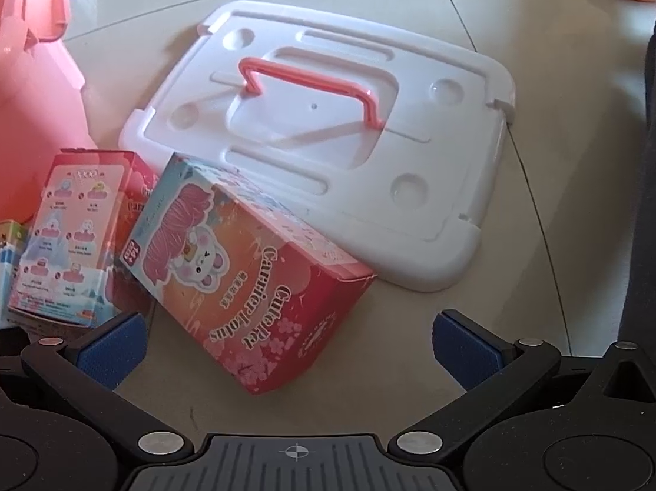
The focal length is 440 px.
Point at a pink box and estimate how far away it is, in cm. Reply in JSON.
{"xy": [72, 281], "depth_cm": 22.3}
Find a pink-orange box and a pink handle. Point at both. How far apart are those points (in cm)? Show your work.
Pink-orange box: pixel (248, 278), depth ≈ 19.5 cm
Pink handle: pixel (248, 66), depth ≈ 29.3 cm
Gap in the image plane ≈ 13.0 cm
Depth gap = 29.3 - 19.5 = 9.8 cm
Total distance = sqrt(gap in the image plane^2 + depth gap^2) = sqrt(13.0^2 + 9.8^2) = 16.3 cm
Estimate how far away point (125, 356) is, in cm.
11.2
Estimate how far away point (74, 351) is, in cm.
9.3
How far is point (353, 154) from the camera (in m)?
0.29
